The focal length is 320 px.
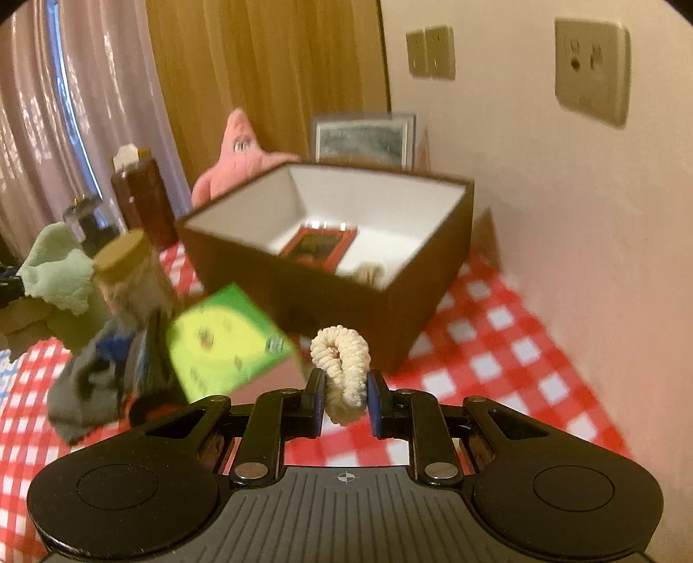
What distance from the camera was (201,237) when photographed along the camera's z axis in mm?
371

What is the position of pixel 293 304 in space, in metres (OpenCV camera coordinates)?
(-0.053, 0.006, 0.332)

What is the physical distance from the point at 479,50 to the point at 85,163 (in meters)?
1.790

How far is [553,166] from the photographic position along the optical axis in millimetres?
263

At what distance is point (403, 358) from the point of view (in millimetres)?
325

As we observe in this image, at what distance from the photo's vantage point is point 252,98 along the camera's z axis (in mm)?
592

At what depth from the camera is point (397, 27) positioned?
18.83 inches

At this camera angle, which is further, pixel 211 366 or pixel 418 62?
pixel 418 62

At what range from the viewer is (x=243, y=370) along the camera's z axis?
24.0 centimetres

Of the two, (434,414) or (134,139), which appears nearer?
(434,414)

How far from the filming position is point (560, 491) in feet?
0.150

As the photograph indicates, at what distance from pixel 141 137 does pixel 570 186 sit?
5.536 feet

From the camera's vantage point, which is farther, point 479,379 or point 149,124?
point 149,124

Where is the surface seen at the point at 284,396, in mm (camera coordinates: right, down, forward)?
(-20, 32, 103)

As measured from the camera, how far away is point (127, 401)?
0.326 m

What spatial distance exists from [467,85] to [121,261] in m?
0.512

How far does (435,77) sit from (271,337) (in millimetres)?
479

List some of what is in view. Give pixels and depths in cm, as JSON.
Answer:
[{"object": "open dark box", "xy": [346, 277], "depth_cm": 25.5}, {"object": "yellow-green packet", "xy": [225, 341], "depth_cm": 26.5}, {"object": "cream scrunchie", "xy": [341, 368], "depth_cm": 15.4}, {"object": "red-checked tablecloth", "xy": [497, 346], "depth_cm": 32.5}, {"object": "cork-lidded jar", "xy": [126, 269], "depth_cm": 33.3}, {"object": "dark grey cloth", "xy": [87, 389], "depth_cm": 31.3}]
